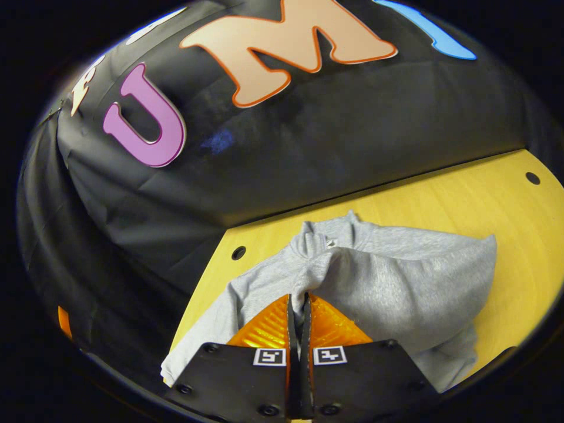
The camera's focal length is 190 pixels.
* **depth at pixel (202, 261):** 69 centimeters
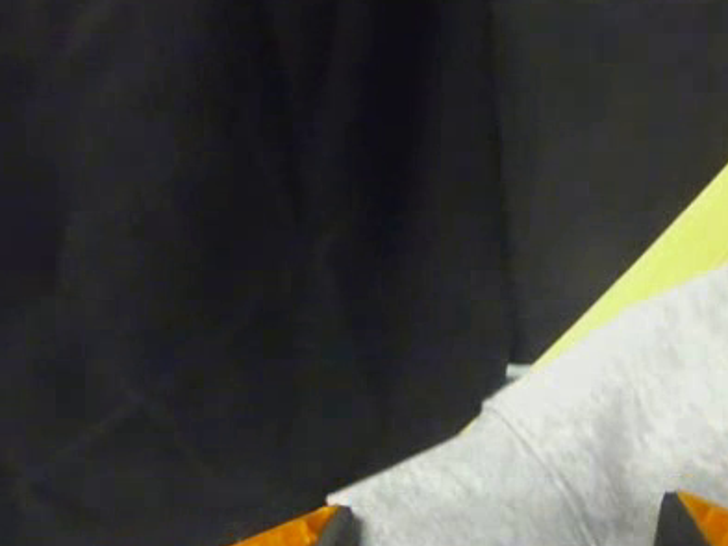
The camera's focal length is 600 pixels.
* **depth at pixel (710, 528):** 11 centimeters
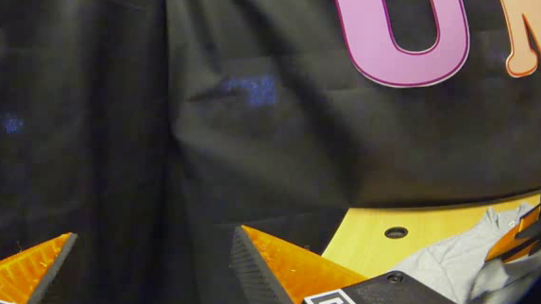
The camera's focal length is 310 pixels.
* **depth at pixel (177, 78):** 66 centimeters
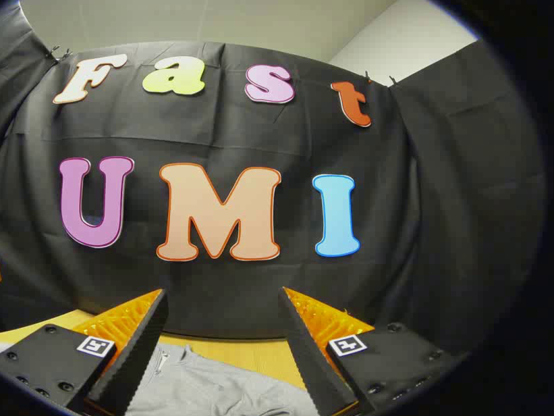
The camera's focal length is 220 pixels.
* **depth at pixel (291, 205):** 71 centimeters
